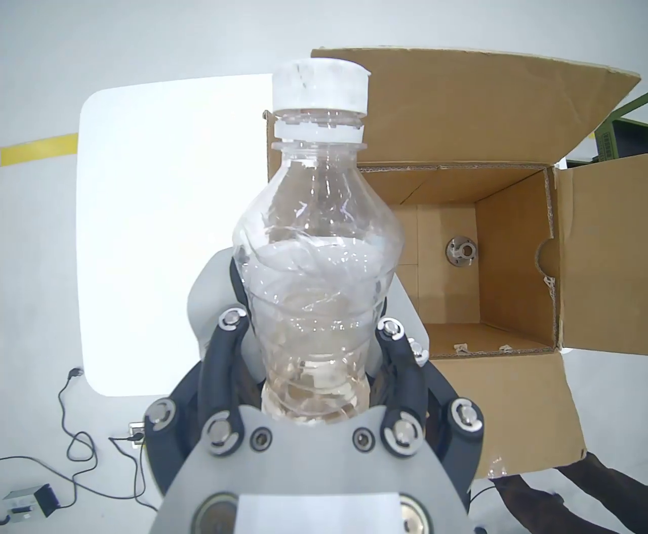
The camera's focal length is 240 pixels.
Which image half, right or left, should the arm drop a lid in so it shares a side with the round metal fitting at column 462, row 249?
right
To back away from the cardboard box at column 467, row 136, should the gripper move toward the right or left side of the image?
left
